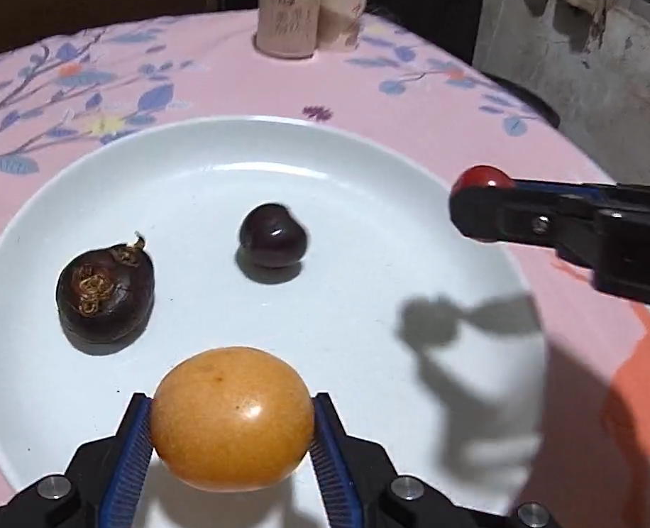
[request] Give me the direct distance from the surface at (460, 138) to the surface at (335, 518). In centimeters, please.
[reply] approximately 35.5 cm
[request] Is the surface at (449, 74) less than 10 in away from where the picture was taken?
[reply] nope
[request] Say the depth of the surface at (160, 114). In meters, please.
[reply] approximately 0.321 m
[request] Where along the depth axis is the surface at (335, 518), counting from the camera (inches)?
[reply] approximately 3.2 in
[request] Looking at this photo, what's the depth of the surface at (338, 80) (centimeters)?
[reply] approximately 41.6 cm
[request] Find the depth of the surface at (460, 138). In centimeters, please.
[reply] approximately 37.1 cm
